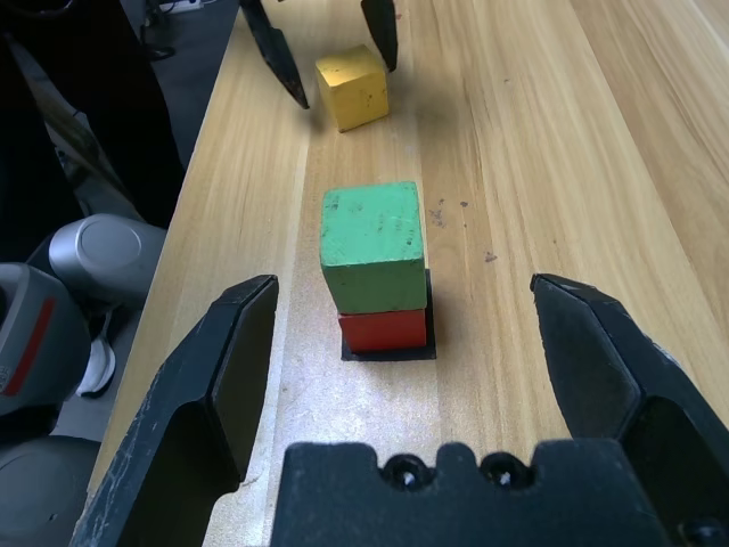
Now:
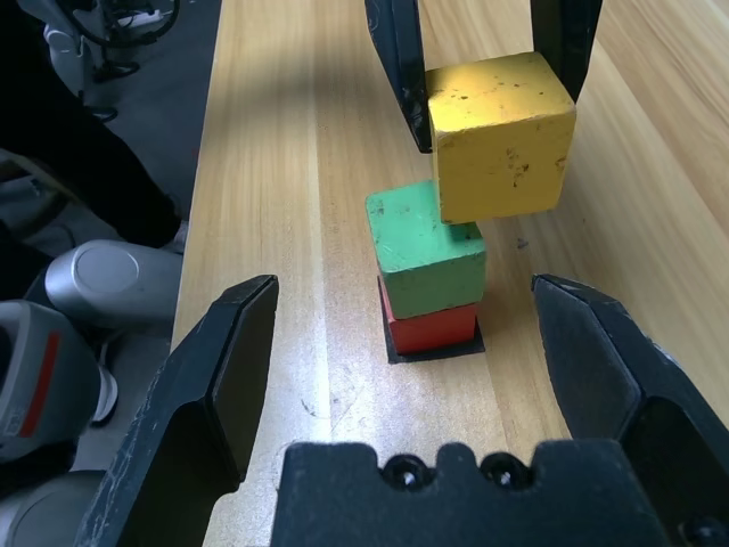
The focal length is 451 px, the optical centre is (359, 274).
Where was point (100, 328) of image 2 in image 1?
[96, 300]
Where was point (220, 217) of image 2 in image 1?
[206, 202]
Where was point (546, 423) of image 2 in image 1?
[483, 434]
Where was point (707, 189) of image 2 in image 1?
[685, 220]
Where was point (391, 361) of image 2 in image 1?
[343, 358]
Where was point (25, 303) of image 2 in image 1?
[26, 267]
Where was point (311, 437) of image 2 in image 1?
hidden
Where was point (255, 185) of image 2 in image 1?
[245, 175]
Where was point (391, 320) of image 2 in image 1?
[340, 316]
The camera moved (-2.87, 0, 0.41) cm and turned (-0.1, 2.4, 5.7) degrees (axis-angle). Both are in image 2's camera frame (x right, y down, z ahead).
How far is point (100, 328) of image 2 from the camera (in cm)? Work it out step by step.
Same point in image 1: (96, 300)
Lens distortion: small
Corrected for the turn = (96, 300) rotated by (0.1, -2.4, -5.7) degrees = (74, 327)
Shift in x = 74 − 100 = -26 px
Pixels from centre = 74 − 359 = -285 px
Depth = (focal length × move right − pixels from centre × move ahead) ÷ shift = (451 × (-2.87) − (-285) × 0.41) ÷ (-26) = (-1294.37 − (-116.85)) ÷ (-26) = -1177.52 ÷ (-26) = 45.3 cm
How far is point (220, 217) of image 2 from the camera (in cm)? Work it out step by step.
Same point in image 1: (206, 202)
Lens distortion: small
Corrected for the turn = (206, 202) rotated by (0.1, -2.4, -5.7) degrees = (178, 217)
Shift in x = 178 − 220 = -42 px
Pixels from centre = 178 − 359 = -181 px
Depth = (focal length × move right − pixels from centre × move ahead) ÷ shift = (451 × (-2.87) − (-181) × 0.41) ÷ (-42) = (-1294.37 − (-74.21)) ÷ (-42) = -1220.16 ÷ (-42) = 29.1 cm
